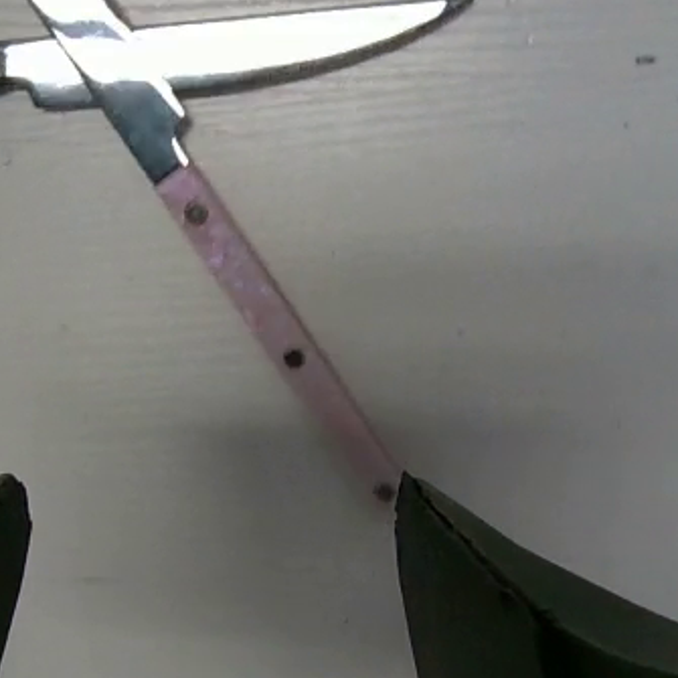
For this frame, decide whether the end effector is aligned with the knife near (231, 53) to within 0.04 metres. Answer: Yes.
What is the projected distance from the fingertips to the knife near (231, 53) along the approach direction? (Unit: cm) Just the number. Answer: 11.5
